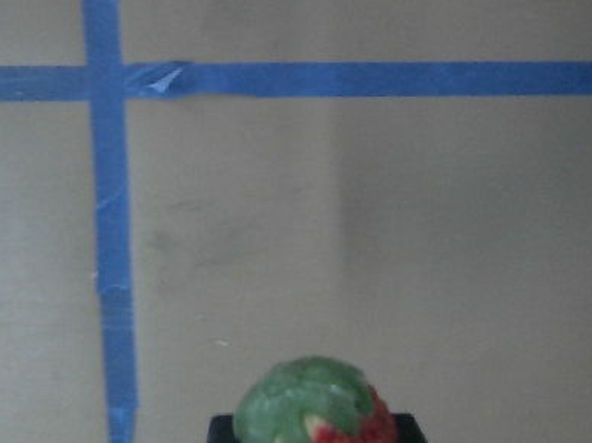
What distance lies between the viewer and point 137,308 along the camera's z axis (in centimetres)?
21.6

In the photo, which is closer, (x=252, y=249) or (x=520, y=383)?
(x=252, y=249)

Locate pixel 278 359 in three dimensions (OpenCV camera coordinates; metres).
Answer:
(-0.006, 0.043, 0.225)

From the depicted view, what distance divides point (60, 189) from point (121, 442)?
8.4cm

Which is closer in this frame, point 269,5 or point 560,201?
point 269,5

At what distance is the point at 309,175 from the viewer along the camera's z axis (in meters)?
0.21

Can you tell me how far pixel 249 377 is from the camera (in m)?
0.23

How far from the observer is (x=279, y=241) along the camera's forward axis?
0.21 meters

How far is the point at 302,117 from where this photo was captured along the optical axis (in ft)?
0.68

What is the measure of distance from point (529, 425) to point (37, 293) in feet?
0.54

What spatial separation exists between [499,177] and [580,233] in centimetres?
3.3

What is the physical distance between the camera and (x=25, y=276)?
0.687ft

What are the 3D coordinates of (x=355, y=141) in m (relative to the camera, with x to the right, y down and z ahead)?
(0.017, -0.023, 0.210)

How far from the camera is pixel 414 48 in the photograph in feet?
0.67

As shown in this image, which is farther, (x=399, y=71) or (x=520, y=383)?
(x=520, y=383)

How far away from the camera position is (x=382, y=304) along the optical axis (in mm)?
224

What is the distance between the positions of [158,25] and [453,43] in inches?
3.30

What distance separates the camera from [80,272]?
0.21 meters

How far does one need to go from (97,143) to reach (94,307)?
5.0 cm

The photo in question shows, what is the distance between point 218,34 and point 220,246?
0.06 meters

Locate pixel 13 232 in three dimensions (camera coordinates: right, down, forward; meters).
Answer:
(-0.083, 0.003, 0.205)
